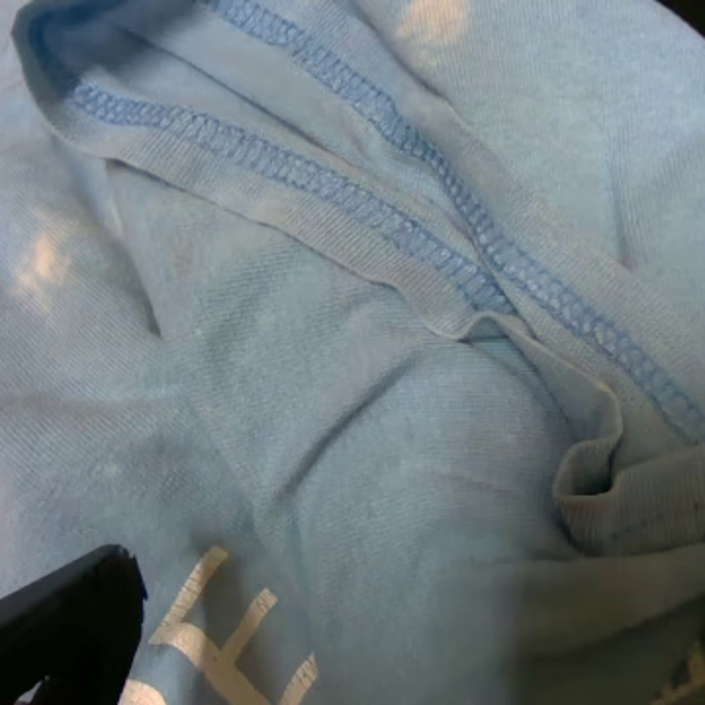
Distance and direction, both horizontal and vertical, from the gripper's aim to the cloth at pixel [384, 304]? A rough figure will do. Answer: Left by 10 millimeters, up by 30 millimeters
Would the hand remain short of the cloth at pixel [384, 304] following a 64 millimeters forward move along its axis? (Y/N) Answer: N
